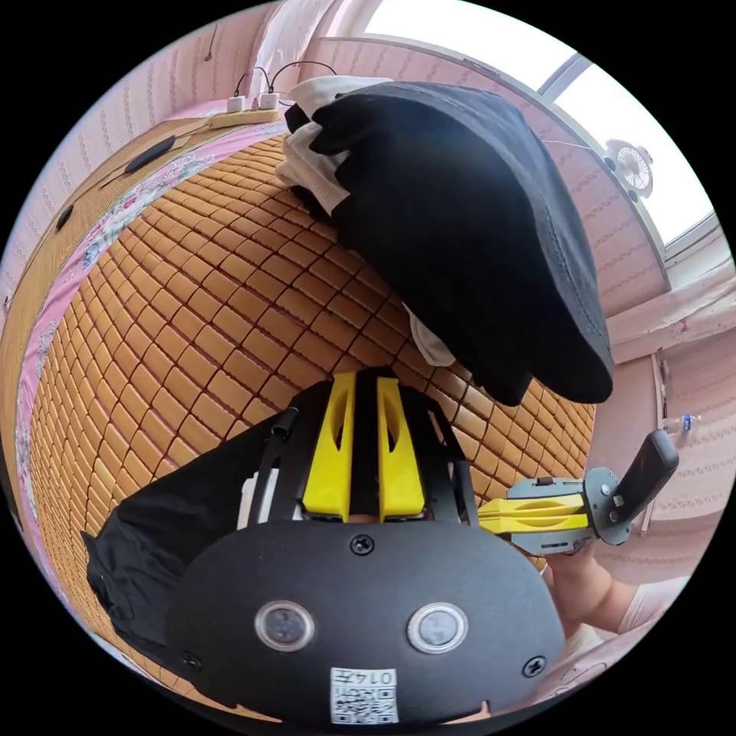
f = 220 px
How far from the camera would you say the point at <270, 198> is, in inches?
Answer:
8.1 in
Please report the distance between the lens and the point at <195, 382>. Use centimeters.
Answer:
14.4 cm
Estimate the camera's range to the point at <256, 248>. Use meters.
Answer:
0.184 m
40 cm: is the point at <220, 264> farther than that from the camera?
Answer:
no
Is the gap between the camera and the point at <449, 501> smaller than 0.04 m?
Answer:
no
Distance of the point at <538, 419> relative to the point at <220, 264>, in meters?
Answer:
0.410 m
